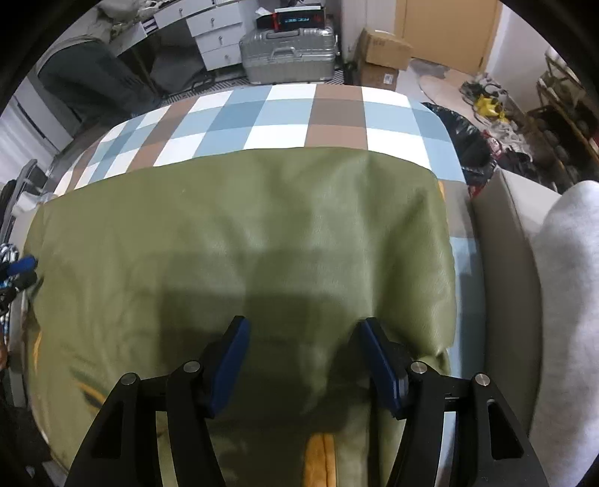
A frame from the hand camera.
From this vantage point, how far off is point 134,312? 13.0 cm
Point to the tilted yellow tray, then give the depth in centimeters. not in the image
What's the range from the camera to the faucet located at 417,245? not in the image
